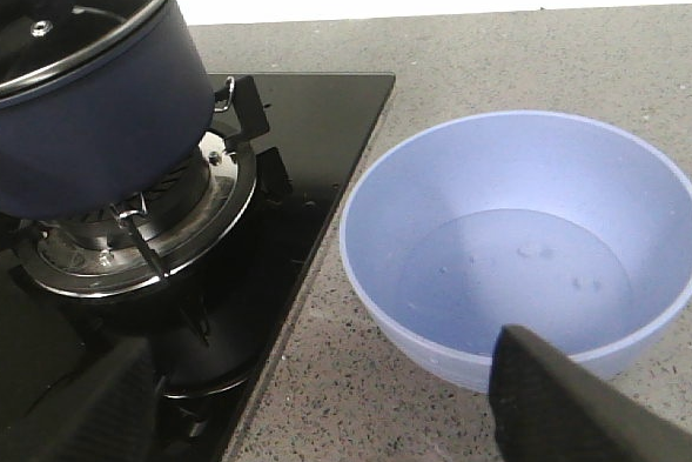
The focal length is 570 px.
Input: How far ahead of your fingertips is the bowl seen at (549, 222), counting only the way the gripper faces? A rough figure will do.
Output: 187mm
Input: Would a move to the left bring the gripper in line with the bowl seen at (549, 222)? Yes or no?
Output: no
